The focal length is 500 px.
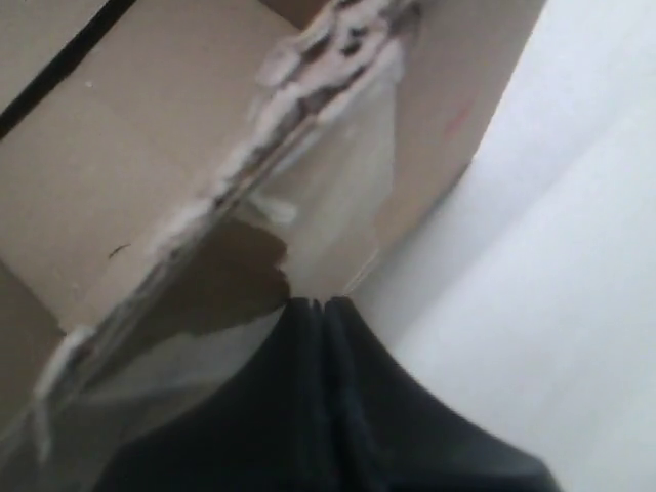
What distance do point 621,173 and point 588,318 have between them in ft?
0.229

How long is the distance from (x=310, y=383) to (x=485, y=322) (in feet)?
0.566

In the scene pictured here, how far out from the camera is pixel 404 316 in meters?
0.238

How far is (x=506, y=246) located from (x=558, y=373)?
0.059m

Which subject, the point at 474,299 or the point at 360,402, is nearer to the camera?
the point at 360,402

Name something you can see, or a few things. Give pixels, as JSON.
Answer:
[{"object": "cardboard box", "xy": [93, 165]}]

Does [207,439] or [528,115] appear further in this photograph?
[528,115]

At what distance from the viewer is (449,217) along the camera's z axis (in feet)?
0.809

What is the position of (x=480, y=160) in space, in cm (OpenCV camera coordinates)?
(7.6, -3.1, 25.1)

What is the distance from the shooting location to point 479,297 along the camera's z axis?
0.775 ft

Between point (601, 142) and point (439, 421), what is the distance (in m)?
0.220

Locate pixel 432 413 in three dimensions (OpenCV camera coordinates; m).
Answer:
(0.015, 0.026, 0.070)

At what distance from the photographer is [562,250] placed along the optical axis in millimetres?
235

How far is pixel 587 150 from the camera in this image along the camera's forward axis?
0.799 feet

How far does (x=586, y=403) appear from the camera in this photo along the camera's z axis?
0.217 m

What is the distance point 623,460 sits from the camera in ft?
0.684

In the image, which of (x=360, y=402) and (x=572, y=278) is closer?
(x=360, y=402)

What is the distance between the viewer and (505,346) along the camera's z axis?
9.03 inches
